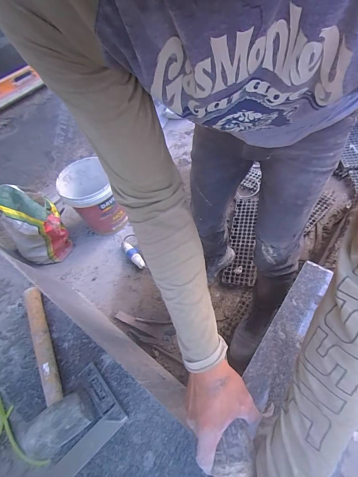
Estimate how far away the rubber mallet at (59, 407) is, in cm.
49.1
